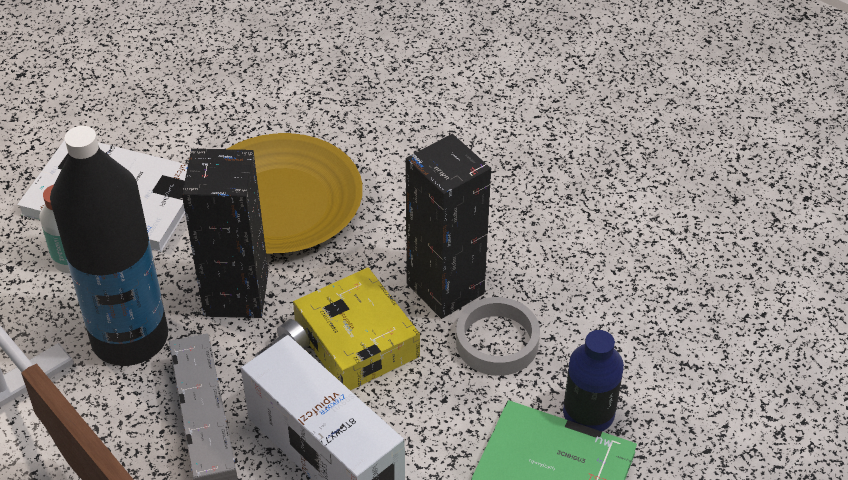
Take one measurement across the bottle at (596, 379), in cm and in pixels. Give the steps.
True size ≈ 5.5 cm
Opposite edges: (567, 375), (620, 383)
Size in the image = √((620 − 567)² + (383 − 375)²) = 54 px
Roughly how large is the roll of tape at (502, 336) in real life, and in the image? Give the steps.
True size ≈ 9.3 cm
Opposite edges: (456, 336), (539, 336)
Size in the image = 539 − 456 = 83 px
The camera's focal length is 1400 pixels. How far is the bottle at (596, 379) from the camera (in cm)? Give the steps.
Distance = focal length × true size ÷ size in the image = 1400 × 5.5 ÷ 54 = 142.6 cm
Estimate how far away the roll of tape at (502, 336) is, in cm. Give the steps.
Distance = focal length × true size ÷ size in the image = 1400 × 9.3 ÷ 83 = 156.9 cm
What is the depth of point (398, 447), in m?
1.383
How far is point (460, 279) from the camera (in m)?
1.575
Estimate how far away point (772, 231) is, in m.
1.698
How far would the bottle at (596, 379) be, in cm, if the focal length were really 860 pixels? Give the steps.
Distance = focal length × true size ÷ size in the image = 860 × 5.5 ÷ 54 = 87.6 cm
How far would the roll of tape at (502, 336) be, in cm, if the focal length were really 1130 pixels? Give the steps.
Distance = focal length × true size ÷ size in the image = 1130 × 9.3 ÷ 83 = 126.6 cm
